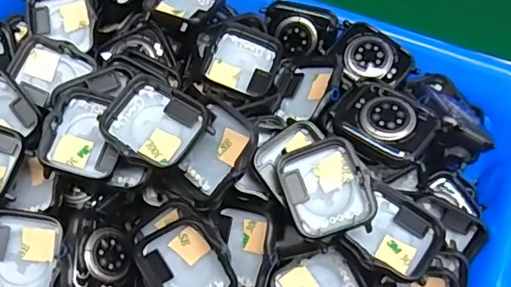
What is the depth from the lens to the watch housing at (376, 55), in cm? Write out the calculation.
Edge pixels: (329, 54), (409, 54)
Real span across the view ≈ 4.4 cm
Span in pixels = 409 - 329 = 80 px
Focal length ≈ 500 px
Distance from the camera = focal length × real span / span in pixels = 500 × 4.4 / 80 = 27.5 cm
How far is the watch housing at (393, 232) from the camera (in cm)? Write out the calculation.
Edge pixels: (346, 231), (422, 276)
Real span across the view ≈ 4.1 cm
Span in pixels = √((422 - 346)² + (276 - 231)²) = 88 px
Distance from the camera = focal length × real span / span in pixels = 500 × 4.1 / 88 = 23.3 cm
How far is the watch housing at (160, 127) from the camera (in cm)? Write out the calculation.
Edge pixels: (117, 96), (190, 149)
Real span across the view ≈ 4.1 cm
Span in pixels = √((190 - 117)² + (149 - 96)²) = 90 px
Distance from the camera = focal length × real span / span in pixels = 500 × 4.1 / 90 = 22.8 cm
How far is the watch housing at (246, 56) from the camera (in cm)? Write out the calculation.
Edge pixels: (204, 47), (276, 72)
Real span across the view ≈ 4.2 cm
Span in pixels = √((276 - 204)² + (72 - 47)²) = 76 px
Distance from the camera = focal length × real span / span in pixels = 500 × 4.2 / 76 = 27.6 cm
